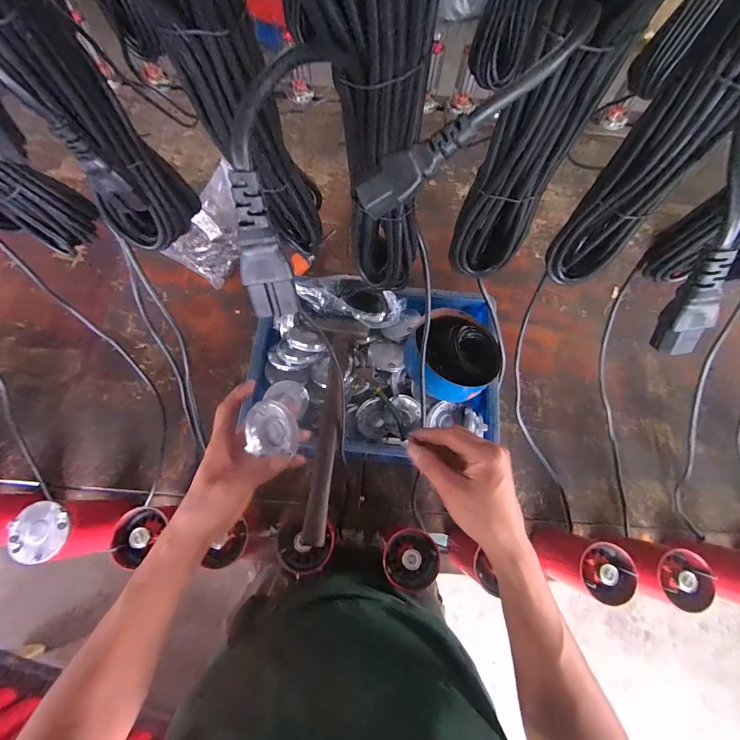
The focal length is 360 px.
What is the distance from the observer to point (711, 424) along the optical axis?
74.3cm

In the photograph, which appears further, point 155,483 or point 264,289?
point 155,483

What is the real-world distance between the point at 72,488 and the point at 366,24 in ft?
2.67

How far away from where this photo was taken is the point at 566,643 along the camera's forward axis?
0.32 meters

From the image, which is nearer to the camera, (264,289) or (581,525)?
(264,289)

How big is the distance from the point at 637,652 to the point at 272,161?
1.97 m

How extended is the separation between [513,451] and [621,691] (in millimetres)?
1460

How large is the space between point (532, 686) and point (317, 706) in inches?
7.66

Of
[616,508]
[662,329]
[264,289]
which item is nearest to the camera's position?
[264,289]

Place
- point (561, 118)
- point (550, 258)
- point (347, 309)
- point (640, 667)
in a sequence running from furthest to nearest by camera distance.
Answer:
point (640, 667) > point (347, 309) > point (550, 258) > point (561, 118)

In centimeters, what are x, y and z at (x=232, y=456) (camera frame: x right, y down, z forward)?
(-14.9, 9.4, 38.6)

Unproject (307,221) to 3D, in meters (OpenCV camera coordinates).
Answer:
(-0.069, -0.164, 0.392)

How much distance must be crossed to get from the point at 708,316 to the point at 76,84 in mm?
445

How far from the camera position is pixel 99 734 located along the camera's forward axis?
1.014ft

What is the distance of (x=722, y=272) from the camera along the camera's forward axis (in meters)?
0.19

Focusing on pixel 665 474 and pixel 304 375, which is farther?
pixel 665 474

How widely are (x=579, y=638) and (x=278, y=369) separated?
5.384 feet

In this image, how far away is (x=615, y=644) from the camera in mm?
1364

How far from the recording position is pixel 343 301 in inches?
22.63

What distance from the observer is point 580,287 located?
0.80 metres

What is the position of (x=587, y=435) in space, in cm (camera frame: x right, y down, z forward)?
(44.1, 13.2, 72.1)

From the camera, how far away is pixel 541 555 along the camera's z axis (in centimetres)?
64.3

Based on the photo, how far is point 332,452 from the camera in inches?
20.24
